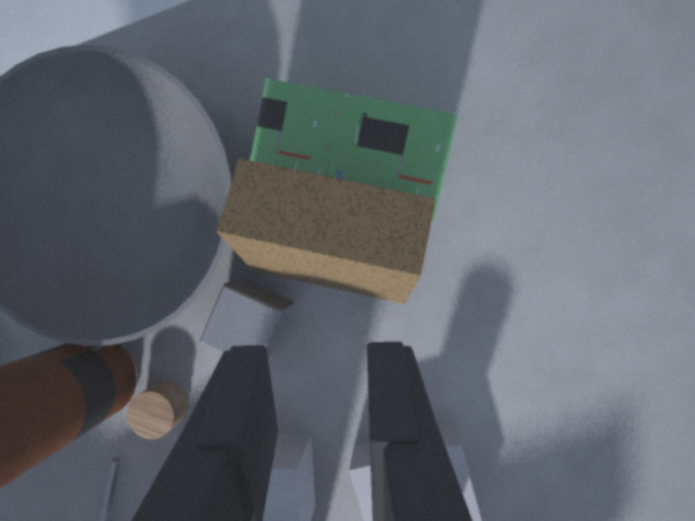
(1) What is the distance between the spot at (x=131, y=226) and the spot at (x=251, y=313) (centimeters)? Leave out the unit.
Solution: 10.4
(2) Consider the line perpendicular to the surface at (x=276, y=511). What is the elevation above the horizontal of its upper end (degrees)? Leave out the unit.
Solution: 90
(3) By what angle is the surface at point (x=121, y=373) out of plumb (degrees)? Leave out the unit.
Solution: 0
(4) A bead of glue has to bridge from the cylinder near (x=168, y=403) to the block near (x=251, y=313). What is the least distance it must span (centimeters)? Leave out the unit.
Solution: 4.6
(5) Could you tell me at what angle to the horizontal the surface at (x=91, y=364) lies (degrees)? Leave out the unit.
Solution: 90
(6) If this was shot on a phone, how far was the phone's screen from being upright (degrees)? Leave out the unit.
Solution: 84
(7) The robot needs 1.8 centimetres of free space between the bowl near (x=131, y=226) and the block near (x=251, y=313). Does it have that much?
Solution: No
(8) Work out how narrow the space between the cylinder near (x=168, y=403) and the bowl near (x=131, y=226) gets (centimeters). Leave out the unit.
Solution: 4.2
